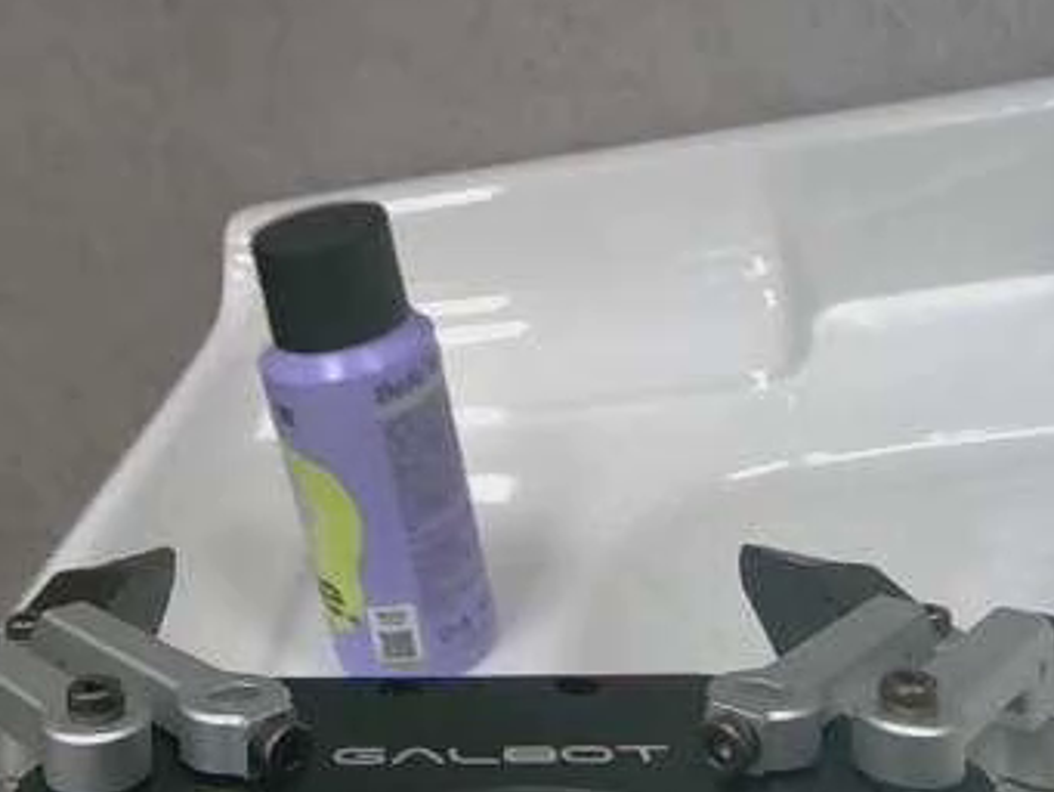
Input: Let's figure out how wide the black cap @ <332, 279> is.
Output: About 3.1 centimetres
Input: For this image, determine the depth of the black cap @ <332, 279>.
Output: About 26.8 centimetres
